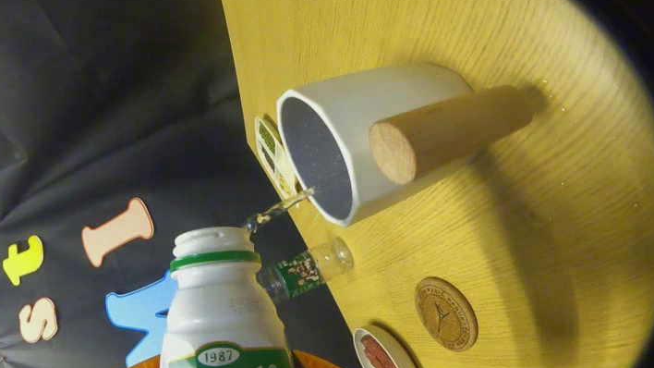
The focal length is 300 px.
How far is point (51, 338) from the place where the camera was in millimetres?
546

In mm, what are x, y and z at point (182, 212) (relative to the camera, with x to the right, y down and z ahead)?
(-450, 94, 867)

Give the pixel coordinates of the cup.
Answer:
(359,141)

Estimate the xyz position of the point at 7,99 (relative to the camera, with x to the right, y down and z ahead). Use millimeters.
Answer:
(-839, -355, 462)

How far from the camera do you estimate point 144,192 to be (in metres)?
0.89

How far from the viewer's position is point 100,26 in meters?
0.52

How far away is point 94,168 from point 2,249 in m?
0.65

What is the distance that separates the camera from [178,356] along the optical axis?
3.02 inches

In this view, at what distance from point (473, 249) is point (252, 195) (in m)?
0.79

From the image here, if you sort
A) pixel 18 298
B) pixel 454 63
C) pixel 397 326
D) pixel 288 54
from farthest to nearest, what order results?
1. pixel 18 298
2. pixel 397 326
3. pixel 288 54
4. pixel 454 63

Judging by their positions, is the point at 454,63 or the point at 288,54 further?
the point at 288,54

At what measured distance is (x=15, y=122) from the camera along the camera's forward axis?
1.742 ft

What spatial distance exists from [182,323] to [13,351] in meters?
1.27

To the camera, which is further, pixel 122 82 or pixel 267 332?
pixel 122 82

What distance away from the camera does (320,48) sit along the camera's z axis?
25.3cm

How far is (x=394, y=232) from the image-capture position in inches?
12.22

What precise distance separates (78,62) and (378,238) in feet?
2.88

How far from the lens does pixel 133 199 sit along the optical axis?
87.8 cm

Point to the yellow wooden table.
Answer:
[543,260]

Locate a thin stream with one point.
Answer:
(278, 209)
